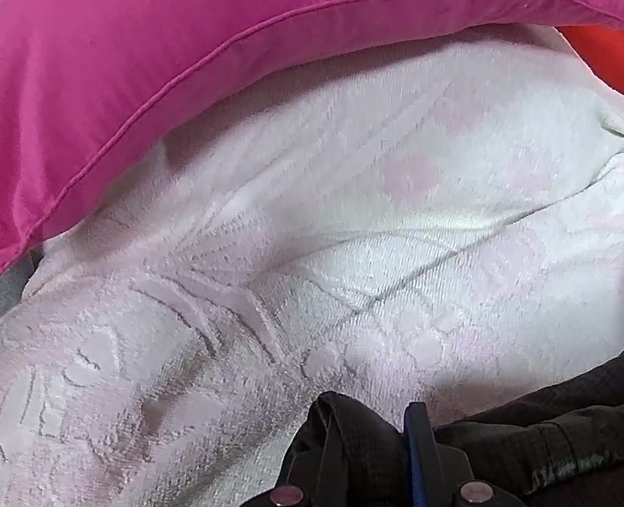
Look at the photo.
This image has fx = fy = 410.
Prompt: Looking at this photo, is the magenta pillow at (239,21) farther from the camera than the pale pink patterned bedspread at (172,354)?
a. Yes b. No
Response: b. No

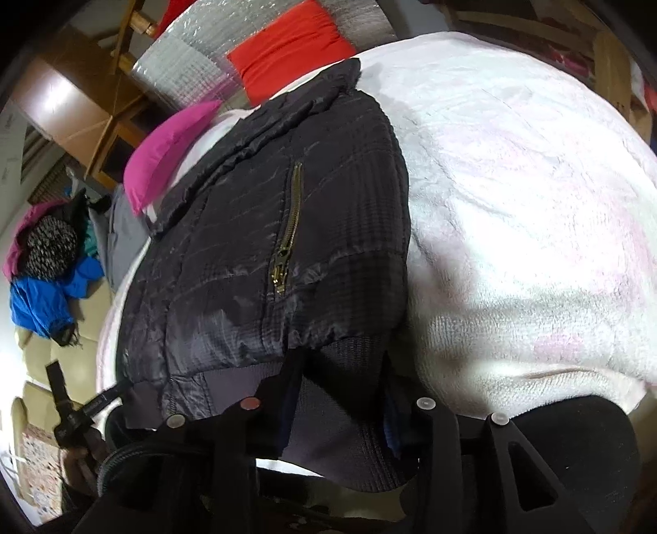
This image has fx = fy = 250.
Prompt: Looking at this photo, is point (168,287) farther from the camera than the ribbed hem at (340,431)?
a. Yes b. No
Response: a. Yes

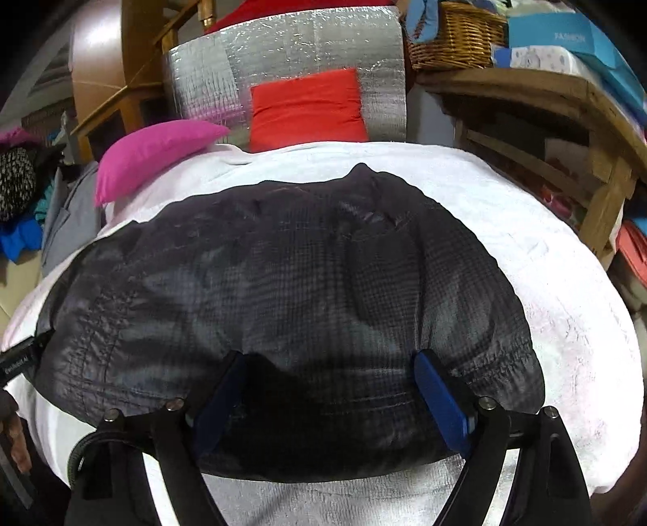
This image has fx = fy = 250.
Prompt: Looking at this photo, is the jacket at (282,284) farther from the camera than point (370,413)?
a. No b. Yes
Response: b. Yes

